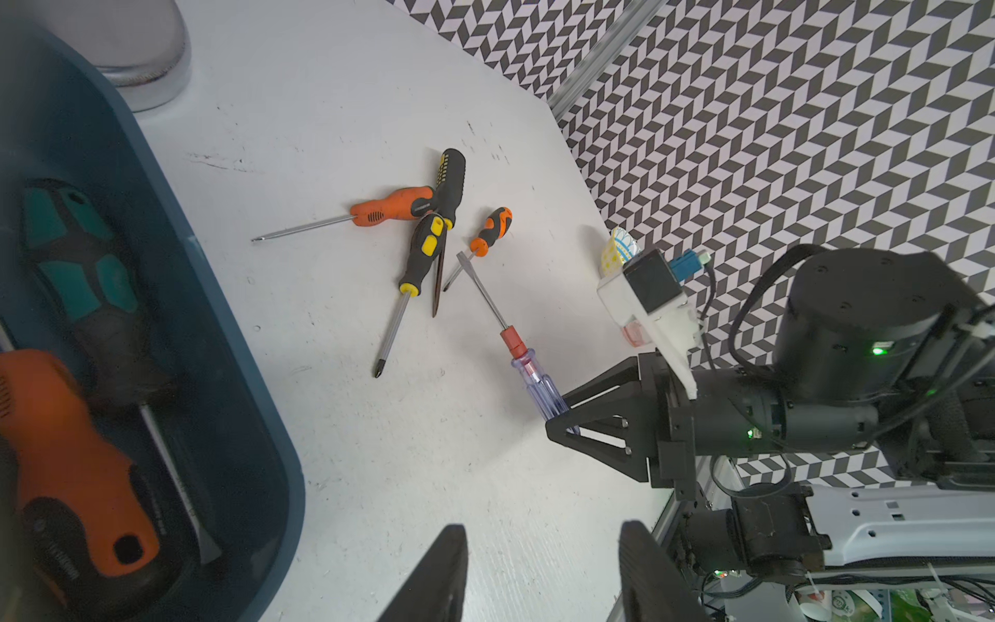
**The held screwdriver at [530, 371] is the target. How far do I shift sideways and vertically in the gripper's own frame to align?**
Right by 0.006 meters; down by 0.062 meters.

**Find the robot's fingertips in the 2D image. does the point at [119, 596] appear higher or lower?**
Lower.

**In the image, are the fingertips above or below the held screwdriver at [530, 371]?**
Below.

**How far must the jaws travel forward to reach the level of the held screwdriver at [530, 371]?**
0.169 meters.

